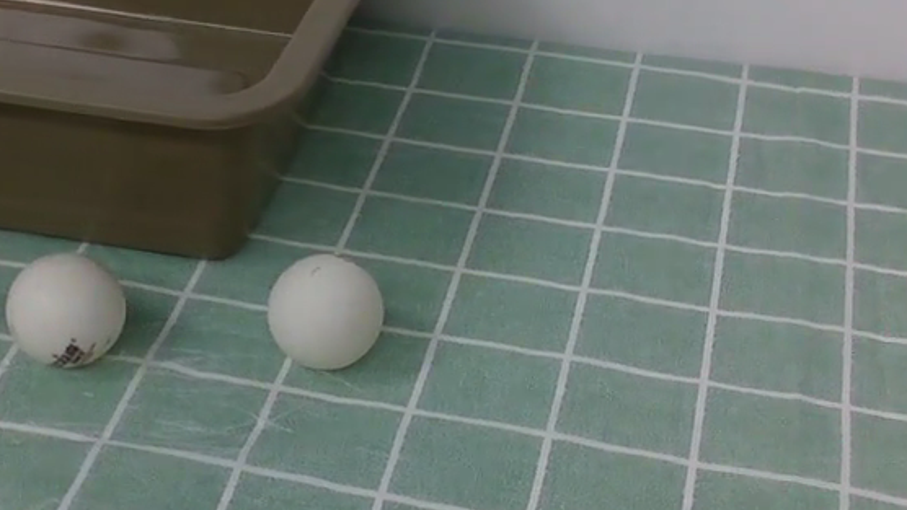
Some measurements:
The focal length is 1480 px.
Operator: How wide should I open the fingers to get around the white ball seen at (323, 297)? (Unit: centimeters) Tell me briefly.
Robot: The width across the white ball seen at (323, 297) works out to 3.9 centimeters.
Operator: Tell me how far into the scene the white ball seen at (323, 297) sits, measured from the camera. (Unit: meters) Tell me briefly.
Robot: The estimated depth of the white ball seen at (323, 297) from the camera is 0.500 meters.
